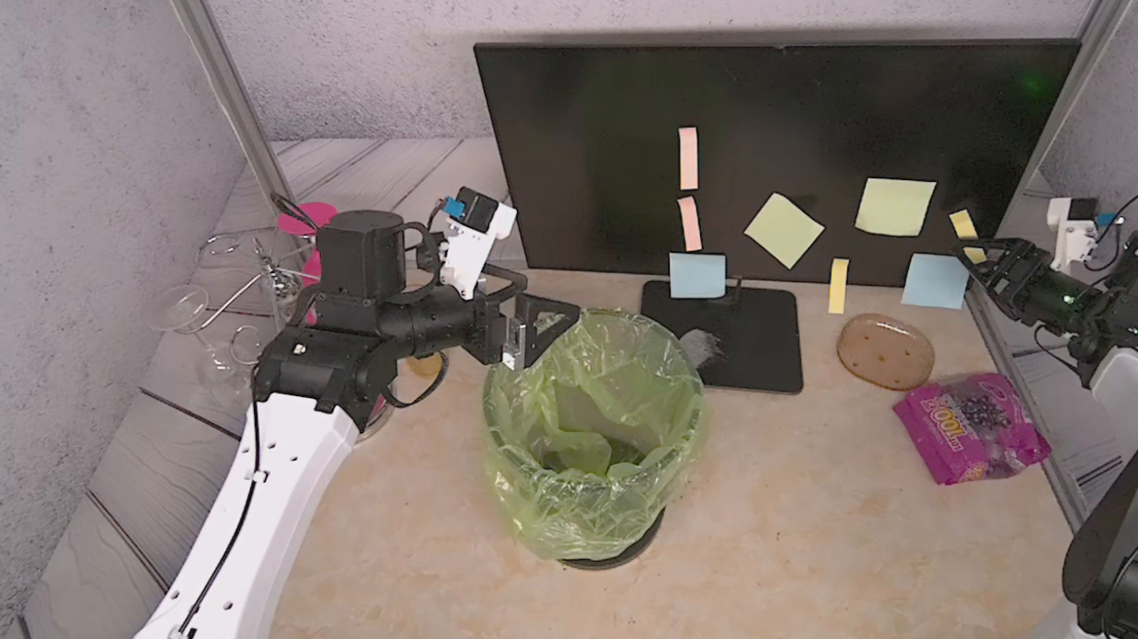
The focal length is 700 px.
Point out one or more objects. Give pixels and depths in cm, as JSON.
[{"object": "clear wine glass", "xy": [185, 306], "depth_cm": 80.3}]
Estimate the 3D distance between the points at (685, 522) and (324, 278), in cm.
59.8
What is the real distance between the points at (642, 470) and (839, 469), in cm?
42.6
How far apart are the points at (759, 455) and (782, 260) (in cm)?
28.6
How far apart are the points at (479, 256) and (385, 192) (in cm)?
62.6
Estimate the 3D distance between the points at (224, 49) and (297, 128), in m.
0.143
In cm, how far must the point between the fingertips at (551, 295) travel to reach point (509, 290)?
5.2
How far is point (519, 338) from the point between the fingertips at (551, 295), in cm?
10.5
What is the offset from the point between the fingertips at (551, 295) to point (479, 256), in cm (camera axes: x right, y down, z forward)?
-5.6, -3.2, -8.7
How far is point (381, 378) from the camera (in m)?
0.527
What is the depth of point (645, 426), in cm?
87.0
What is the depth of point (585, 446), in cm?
93.7
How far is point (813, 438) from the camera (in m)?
1.010
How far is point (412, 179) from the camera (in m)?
1.137
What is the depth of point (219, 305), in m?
0.795
